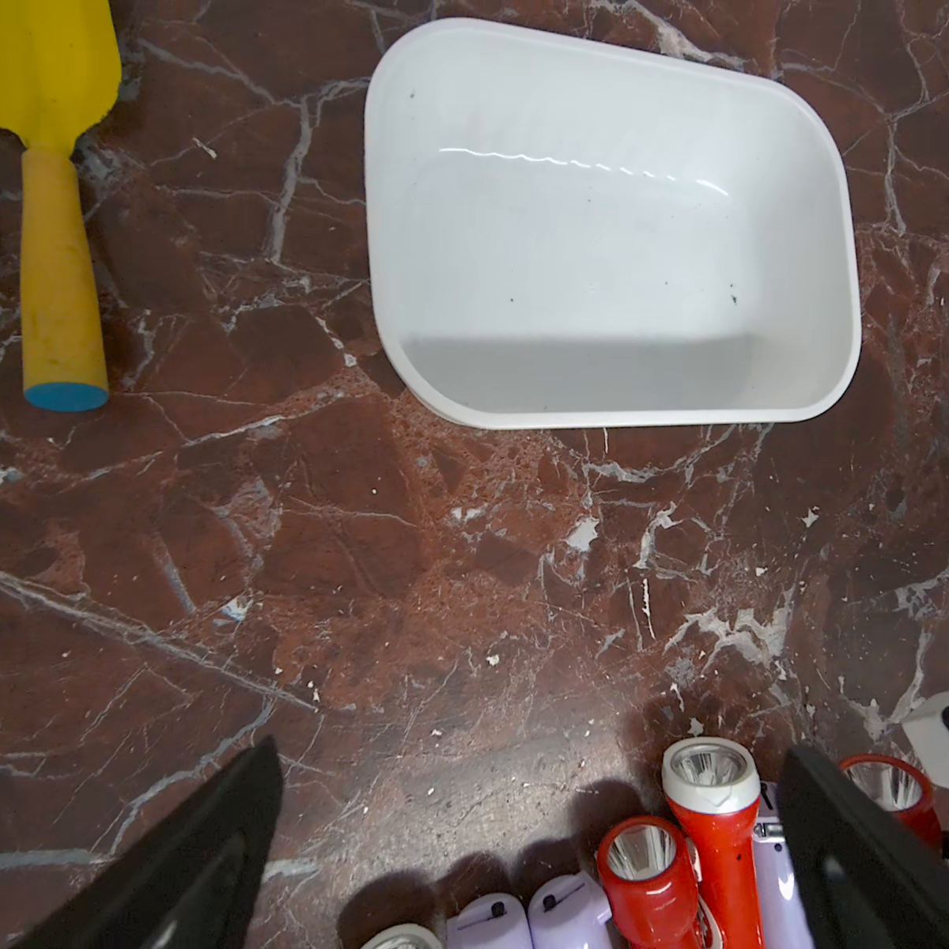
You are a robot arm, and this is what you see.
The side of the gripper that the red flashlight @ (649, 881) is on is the right.
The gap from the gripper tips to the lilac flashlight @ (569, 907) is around 8.4 inches.
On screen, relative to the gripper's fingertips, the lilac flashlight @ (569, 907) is lower.
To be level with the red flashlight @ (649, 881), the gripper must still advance 3.1 inches.
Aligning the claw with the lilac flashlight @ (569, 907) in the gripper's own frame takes 0.8 inches right and 7.8 inches down.
